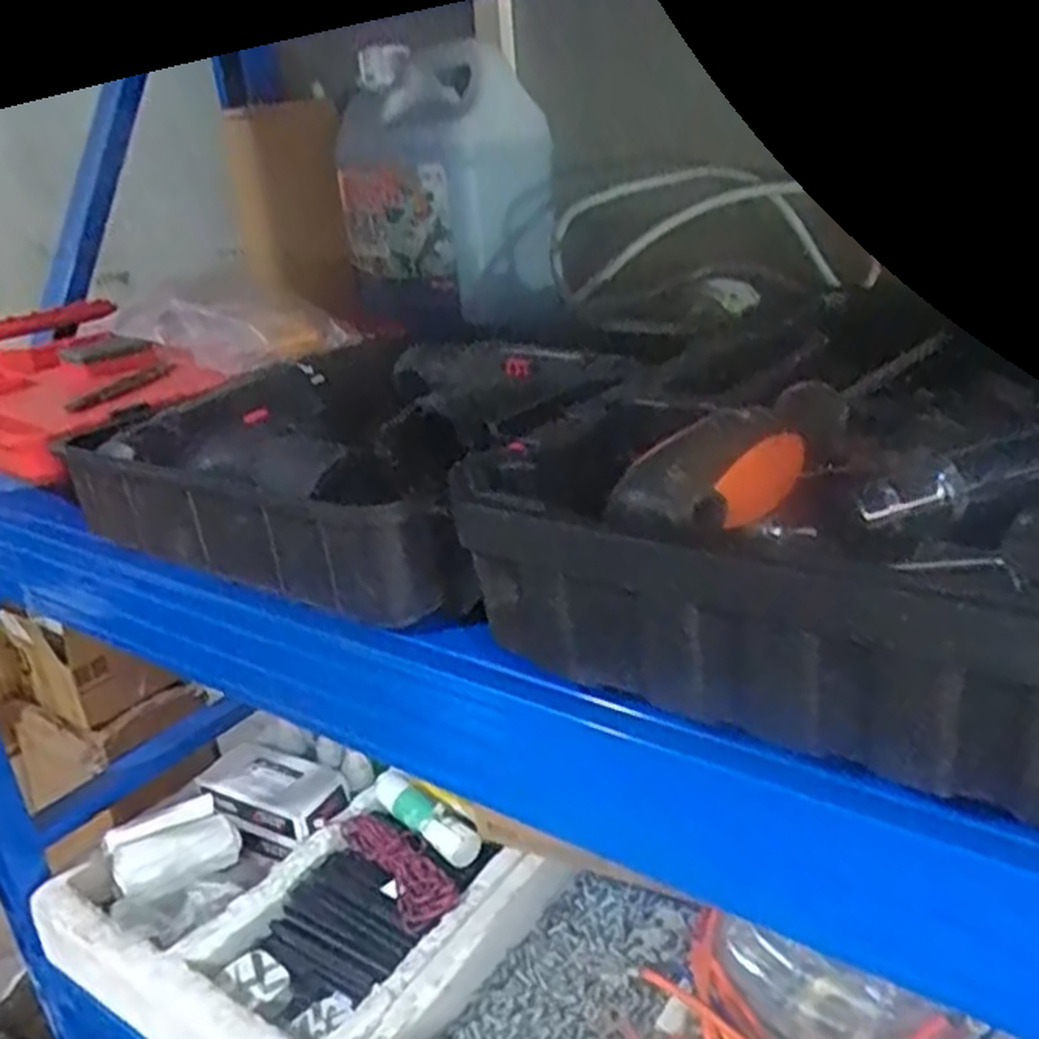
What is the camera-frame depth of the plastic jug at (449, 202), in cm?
62.8
